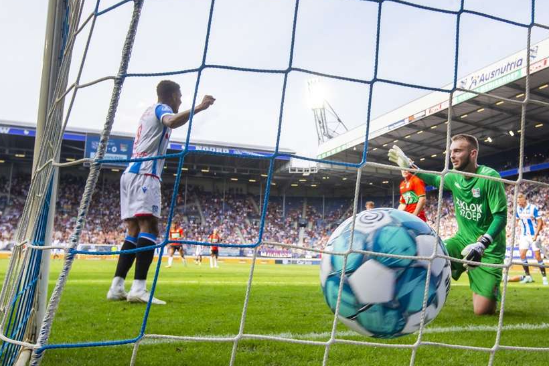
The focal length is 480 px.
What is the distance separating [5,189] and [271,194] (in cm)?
1582

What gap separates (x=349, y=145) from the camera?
21.5 meters

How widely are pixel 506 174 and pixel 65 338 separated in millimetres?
22818

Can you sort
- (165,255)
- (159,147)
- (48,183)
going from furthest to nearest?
(165,255) > (159,147) > (48,183)

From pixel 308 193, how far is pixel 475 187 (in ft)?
92.7

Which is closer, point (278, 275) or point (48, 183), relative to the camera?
point (48, 183)

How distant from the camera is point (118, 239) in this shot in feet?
83.0

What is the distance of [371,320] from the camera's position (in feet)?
7.07

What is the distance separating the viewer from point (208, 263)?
17.5 m

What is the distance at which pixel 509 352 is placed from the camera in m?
2.50

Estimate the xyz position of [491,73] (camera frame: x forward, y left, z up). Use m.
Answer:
(15.17, -6.84, 3.45)

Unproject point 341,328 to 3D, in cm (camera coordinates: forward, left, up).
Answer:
(317, -44, -96)

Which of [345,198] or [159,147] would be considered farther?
[345,198]

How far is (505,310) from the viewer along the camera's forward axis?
440cm

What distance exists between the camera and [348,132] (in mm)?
22271

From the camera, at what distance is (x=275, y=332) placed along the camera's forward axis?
9.75 ft

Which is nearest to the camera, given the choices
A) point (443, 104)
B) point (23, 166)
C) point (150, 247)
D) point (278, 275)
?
point (150, 247)

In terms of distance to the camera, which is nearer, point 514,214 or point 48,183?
point 48,183

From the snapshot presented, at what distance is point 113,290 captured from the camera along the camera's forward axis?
4083mm

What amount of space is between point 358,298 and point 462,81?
16.9 metres

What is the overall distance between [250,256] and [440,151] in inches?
378

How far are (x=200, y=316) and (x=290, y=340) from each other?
1.94 meters

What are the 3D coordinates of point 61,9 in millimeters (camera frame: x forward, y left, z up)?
(2355, 1032, 839)
